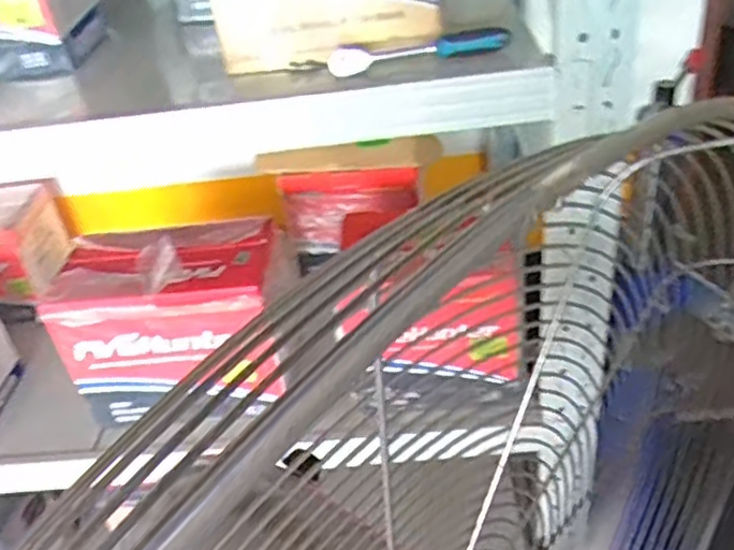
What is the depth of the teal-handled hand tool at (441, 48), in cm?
73.2
